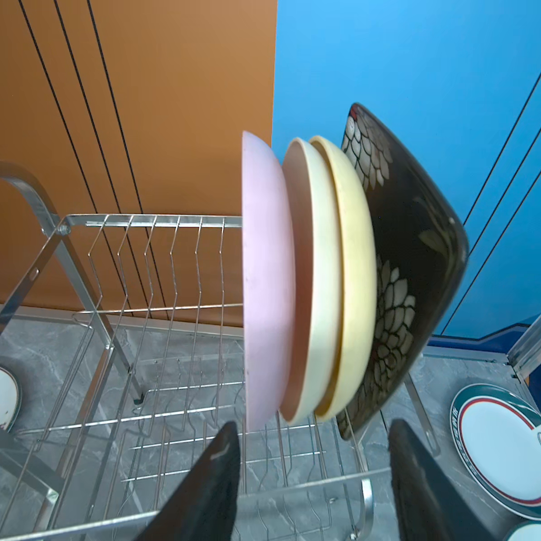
Prompt: What's the distance between the gripper's fingertips and the round pink plate at pixel (267,281)?
Response: Roughly 69 millimetres.

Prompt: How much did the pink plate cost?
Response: I can't tell its price from the photo.

Prompt: In this image, how far are the gripper's fingertips from the round cream-yellow plate at pixel (317,290)?
Response: Roughly 66 millimetres.

Prompt: from the fingertips, is the square black floral plate at pixel (412,262) under 200 millimetres away
Return a boolean.
Response: True

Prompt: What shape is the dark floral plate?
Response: Square with rounded corners

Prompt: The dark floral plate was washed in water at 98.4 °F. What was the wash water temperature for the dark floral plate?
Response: 98.4 °F

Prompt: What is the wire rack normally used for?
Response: Holding and drying dishes

